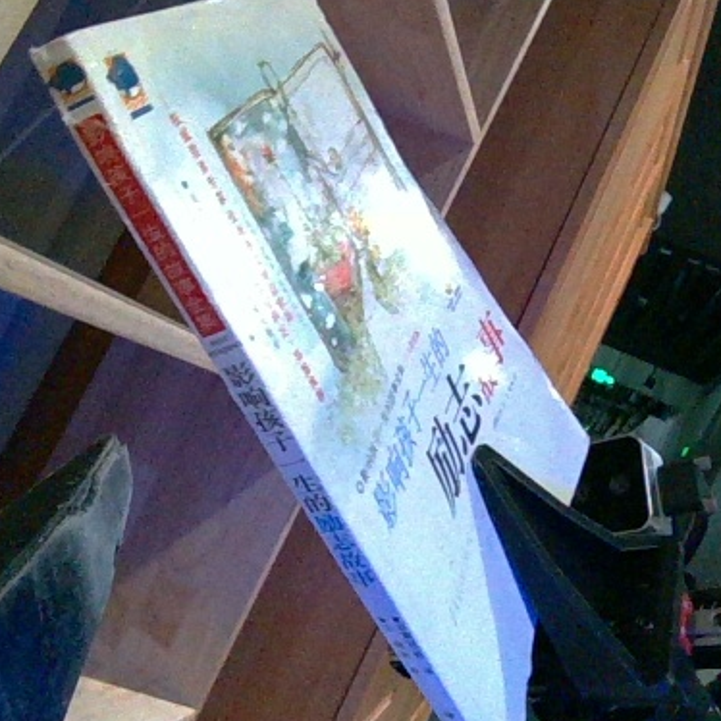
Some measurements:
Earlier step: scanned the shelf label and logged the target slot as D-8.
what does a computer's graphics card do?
It processes graphics and sends images to the display.
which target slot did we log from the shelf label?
Slot D-8
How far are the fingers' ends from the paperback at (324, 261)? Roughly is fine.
around 14 cm
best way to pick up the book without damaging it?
Grip gently across the spine
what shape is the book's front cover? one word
Rectangular
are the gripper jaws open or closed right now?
The jaws are open, with a wide gap between them.
